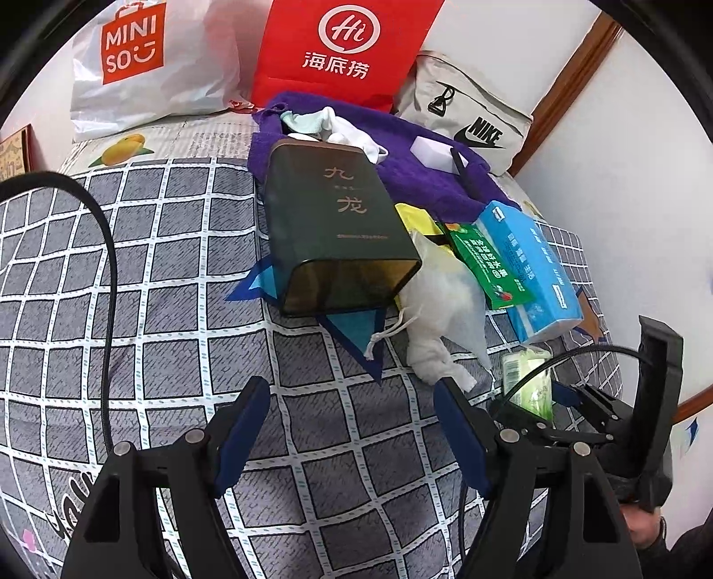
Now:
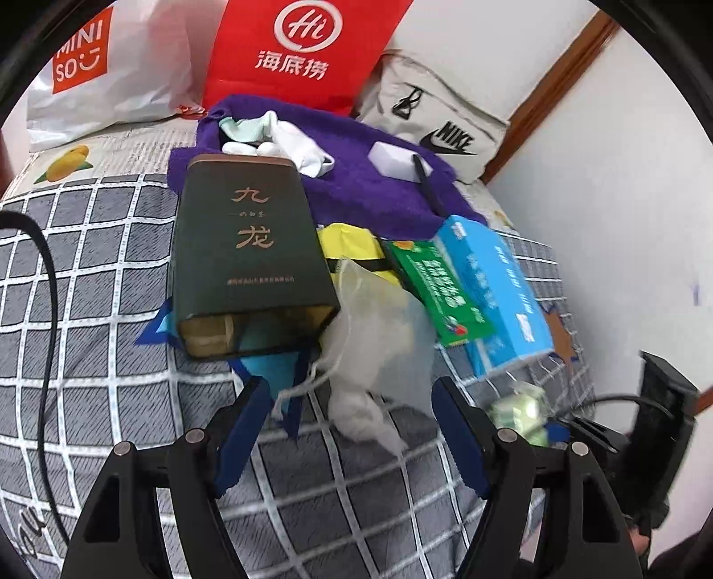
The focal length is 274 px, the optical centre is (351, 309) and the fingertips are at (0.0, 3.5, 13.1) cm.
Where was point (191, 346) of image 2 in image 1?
[287, 300]
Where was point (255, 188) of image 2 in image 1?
[340, 168]
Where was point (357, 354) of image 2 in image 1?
[431, 306]
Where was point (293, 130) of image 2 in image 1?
[349, 124]
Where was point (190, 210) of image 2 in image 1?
[286, 183]
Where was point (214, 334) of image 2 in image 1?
[304, 291]
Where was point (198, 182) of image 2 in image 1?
[287, 161]
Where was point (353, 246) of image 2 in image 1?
[414, 223]
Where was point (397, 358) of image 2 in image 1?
[461, 313]
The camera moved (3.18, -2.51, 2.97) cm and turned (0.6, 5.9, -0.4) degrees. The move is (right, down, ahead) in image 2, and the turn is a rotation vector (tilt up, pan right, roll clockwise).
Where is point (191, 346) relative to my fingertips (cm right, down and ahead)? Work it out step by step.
Same point in image 1: (287, 300)
Lens distortion: too large to triangulate
Depth ≈ 12.3 cm
Right of the camera ≈ -8.2 cm
Down from the camera ≈ 1.9 cm
From the fingertips = (right, down, depth) − fingertips = (-8.2, 1.9, 12.3) − (0.0, 3.5, 13.1) = (-8.2, -1.6, -0.8) cm
Would closing now pinch that exact spot? no
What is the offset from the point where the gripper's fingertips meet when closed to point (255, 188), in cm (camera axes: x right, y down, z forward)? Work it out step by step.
Same point in image 1: (340, 168)
Lens distortion: too large to triangulate
Depth ≈ 14.3 cm
Right of the camera ≈ -5.7 cm
Down from the camera ≈ -7.2 cm
From the fingertips = (right, down, depth) − fingertips = (-5.7, -7.2, 14.3) − (0.0, 3.5, 13.1) = (-5.7, -10.7, 1.2) cm
Would closing now pinch that exact spot? no
